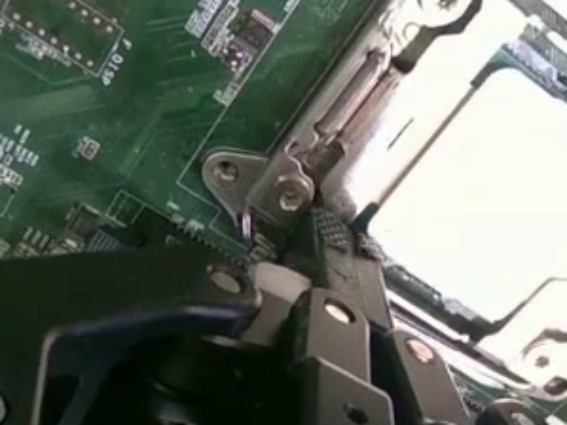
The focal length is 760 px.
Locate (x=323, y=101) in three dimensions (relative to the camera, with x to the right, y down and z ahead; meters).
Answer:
(0.007, -0.020, 0.144)

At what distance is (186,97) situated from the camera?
149mm

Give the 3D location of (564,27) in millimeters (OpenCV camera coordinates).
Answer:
(50, -33, 140)

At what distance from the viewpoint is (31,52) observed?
145 millimetres

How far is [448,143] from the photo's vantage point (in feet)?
0.47

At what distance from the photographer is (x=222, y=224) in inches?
6.28

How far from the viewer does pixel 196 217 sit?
0.16m

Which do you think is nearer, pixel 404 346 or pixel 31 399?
pixel 31 399

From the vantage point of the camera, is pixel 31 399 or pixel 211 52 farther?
pixel 211 52

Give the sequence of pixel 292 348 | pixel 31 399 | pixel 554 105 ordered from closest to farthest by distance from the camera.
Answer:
pixel 31 399 → pixel 292 348 → pixel 554 105

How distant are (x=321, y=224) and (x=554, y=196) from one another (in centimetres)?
4.6

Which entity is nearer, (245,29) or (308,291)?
(308,291)

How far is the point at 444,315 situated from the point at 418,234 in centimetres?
2.3

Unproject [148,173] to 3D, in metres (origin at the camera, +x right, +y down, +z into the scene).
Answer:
(-0.027, -0.008, 0.155)

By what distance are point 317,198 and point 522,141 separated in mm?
40

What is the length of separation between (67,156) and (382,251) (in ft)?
0.22

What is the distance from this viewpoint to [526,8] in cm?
13.7

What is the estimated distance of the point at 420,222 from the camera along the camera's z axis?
5.95 inches

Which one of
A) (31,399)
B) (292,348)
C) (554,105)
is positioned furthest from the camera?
(554,105)

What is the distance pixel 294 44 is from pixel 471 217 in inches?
1.88

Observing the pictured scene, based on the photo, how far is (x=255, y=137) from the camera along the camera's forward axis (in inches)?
5.98

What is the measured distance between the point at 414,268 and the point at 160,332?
7.1 cm

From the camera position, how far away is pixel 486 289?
158 millimetres
